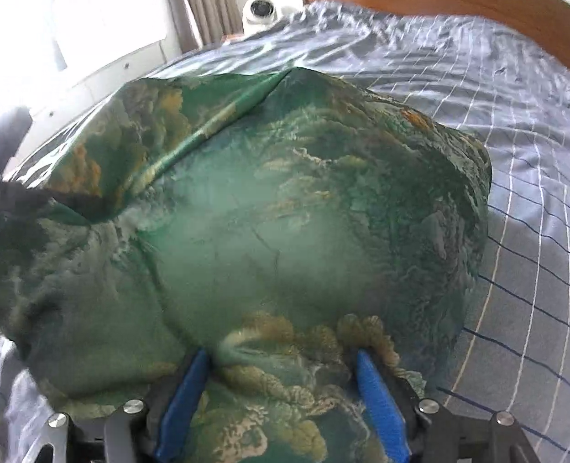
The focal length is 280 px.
Estimate how far pixel [361, 316] lies from pixel [295, 85] in the physical scene. Tell me briefly.

14.2 cm or so.

What's the range from the camera to pixel [361, 316]? Tell me briefly.

Roughly 10.9 cm.

From pixel [486, 107], how far is pixel [515, 253]? Tell me briefly.

Somewhere around 40.8 cm.

Compute the depth of pixel [231, 438] in camera coordinates. Tell me briefly.

About 7.5 cm.

Checking: how far is pixel [515, 253] from my camera right now? Answer in a sentence.

Pixel [515, 253] sits about 19.7 cm away.

From this vantage point, how far off is pixel [235, 185]? Tell me briefly.

Estimated at 13.5 cm.

Pixel [486, 107] is it farther from camera than pixel [159, 60]?

No

